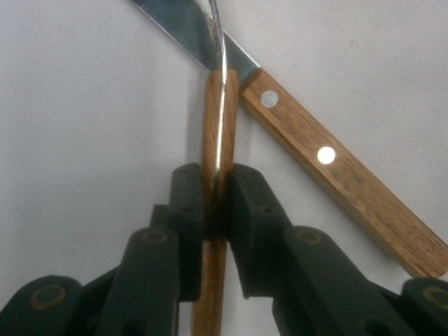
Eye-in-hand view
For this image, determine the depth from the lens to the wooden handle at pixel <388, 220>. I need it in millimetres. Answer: approximately 106 mm
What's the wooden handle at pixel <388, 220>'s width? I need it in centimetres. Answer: approximately 1.5 cm
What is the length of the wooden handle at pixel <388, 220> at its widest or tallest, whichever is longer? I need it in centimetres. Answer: approximately 9.6 cm
